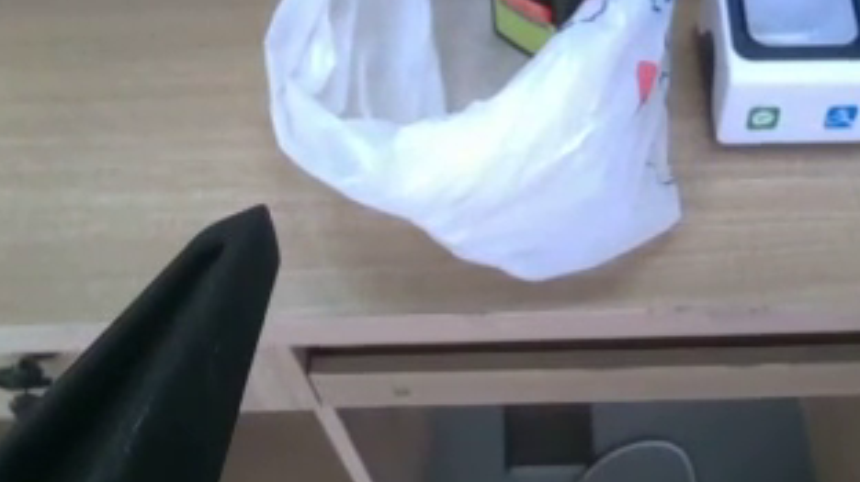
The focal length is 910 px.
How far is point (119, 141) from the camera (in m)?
0.546
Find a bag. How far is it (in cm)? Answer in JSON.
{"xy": [500, 144], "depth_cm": 42.6}
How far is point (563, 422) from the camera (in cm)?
121.2
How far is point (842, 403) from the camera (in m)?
1.057
